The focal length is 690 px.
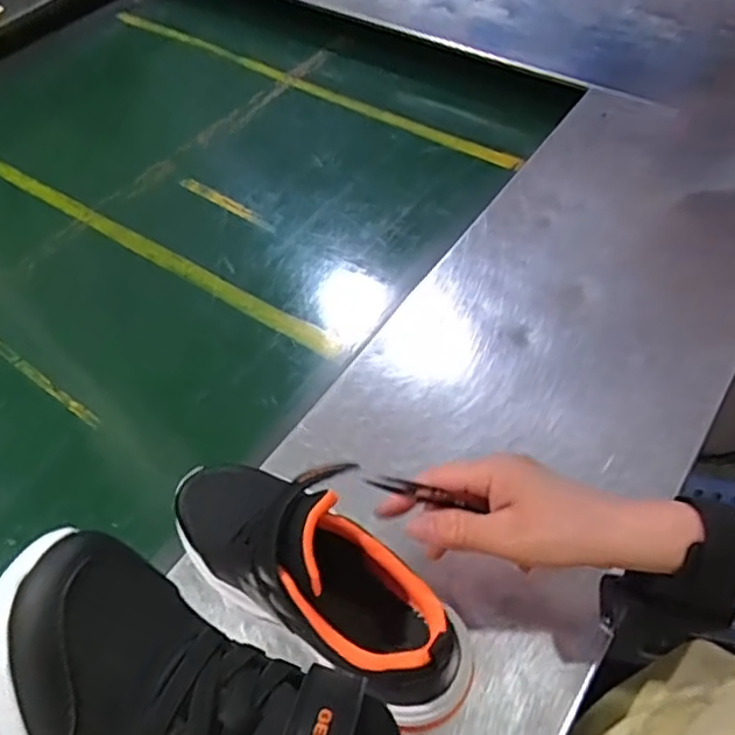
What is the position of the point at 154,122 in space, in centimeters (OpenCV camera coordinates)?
(-44.8, -51.4, 143.8)

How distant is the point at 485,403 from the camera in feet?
1.866

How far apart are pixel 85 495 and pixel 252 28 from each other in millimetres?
718

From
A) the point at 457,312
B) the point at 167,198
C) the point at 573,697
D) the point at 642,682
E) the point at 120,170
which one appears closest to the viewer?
the point at 573,697

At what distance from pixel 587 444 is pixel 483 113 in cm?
51.8

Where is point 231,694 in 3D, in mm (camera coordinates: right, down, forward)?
(-53, 126, 264)

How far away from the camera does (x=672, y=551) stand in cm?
35.4

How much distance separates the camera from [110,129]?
147.2cm

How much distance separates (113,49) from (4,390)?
0.942m

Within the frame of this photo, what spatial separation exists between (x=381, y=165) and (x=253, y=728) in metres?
0.655

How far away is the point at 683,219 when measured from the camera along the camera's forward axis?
0.660 metres

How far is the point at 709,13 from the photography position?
82.8cm

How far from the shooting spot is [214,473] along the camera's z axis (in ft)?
1.559

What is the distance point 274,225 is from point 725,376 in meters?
0.456

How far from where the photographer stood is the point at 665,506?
1.195 ft

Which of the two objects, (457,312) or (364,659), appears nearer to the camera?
(364,659)

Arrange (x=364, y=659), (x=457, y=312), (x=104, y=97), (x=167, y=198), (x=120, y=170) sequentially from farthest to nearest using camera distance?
(x=120, y=170) > (x=104, y=97) > (x=167, y=198) > (x=457, y=312) > (x=364, y=659)

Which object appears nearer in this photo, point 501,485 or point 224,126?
point 501,485

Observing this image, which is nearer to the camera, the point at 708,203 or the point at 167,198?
the point at 708,203

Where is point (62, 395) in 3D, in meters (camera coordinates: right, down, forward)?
(-0.268, 0.024, 0.598)

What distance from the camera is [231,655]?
27.8 cm

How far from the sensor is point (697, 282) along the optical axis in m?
0.595

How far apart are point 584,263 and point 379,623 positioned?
37.1 cm
